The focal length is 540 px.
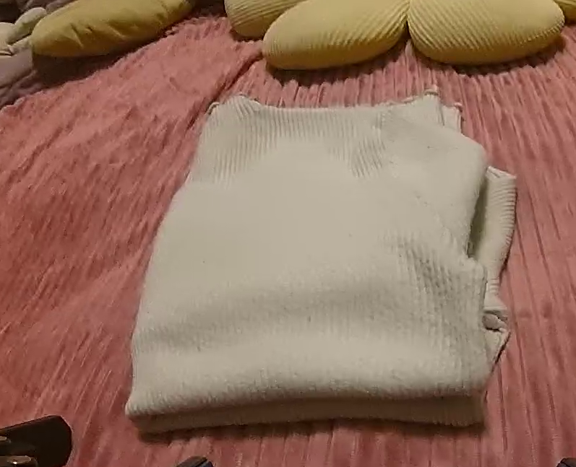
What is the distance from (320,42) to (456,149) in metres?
0.240

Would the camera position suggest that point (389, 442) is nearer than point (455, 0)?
Yes

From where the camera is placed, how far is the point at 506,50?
0.458 m

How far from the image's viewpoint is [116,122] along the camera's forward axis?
0.626 metres

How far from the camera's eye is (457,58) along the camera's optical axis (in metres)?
0.479

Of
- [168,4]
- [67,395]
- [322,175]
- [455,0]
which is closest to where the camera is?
[67,395]

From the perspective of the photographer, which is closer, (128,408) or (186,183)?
(128,408)

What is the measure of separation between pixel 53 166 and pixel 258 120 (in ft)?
0.985

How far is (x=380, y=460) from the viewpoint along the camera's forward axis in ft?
0.776

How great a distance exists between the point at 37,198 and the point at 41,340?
0.716ft

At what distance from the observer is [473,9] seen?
0.466 metres

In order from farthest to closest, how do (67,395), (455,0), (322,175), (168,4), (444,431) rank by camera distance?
(168,4) > (455,0) > (322,175) > (67,395) > (444,431)

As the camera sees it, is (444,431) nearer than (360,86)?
Yes

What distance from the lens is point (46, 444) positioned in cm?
16.6

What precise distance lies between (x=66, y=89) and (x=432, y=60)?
0.589 m

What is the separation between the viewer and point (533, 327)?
0.264 metres

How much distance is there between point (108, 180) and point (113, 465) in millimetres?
324

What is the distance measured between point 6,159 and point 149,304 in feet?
1.697

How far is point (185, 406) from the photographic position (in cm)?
27.0

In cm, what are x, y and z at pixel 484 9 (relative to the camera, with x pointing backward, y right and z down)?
(-46.2, 17.5, -22.3)

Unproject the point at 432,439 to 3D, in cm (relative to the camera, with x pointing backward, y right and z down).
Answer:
(-23.6, 6.8, 9.8)

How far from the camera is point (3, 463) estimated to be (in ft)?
0.413

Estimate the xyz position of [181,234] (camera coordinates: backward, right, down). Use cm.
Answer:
(-34.9, -6.9, -0.1)
